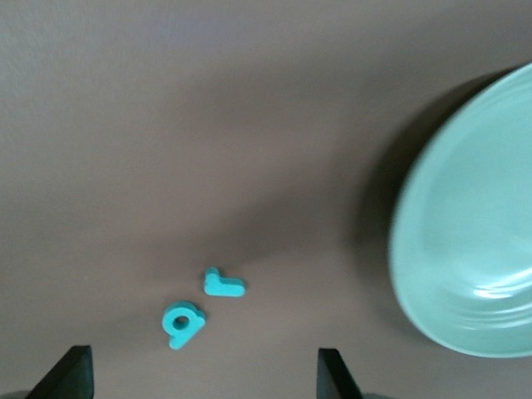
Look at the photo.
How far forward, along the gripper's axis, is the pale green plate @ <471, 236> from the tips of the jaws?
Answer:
0.093 meters
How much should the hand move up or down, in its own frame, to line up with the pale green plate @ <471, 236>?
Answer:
0.035 meters up
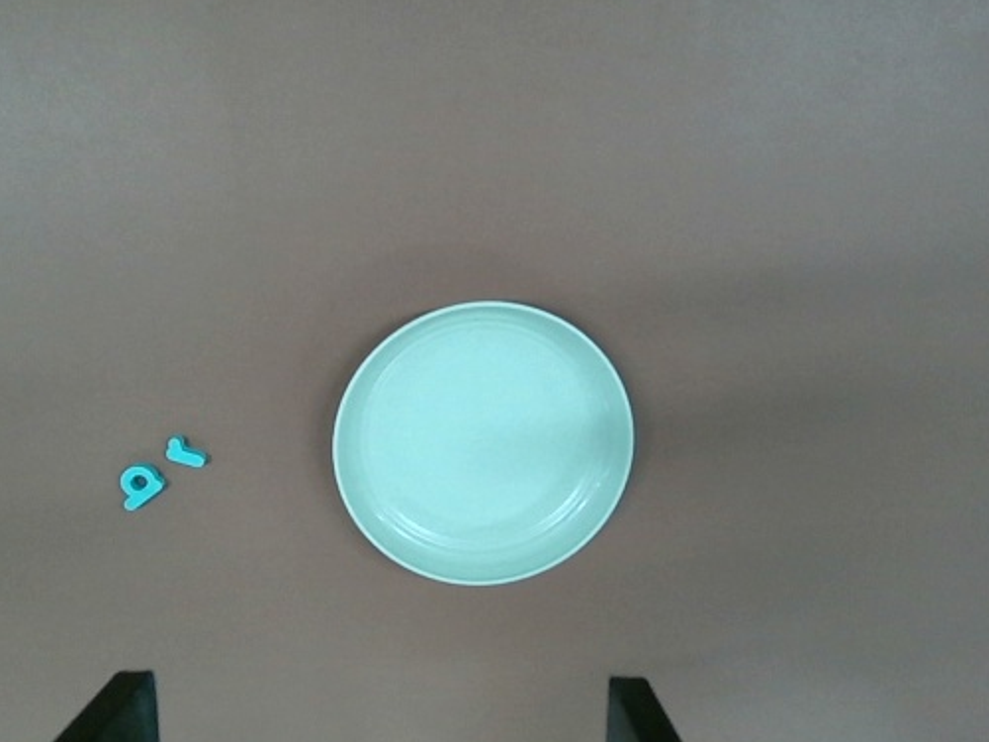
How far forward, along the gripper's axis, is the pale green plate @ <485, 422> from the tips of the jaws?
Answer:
0.361 meters
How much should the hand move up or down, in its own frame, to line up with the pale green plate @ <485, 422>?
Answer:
0.013 meters up
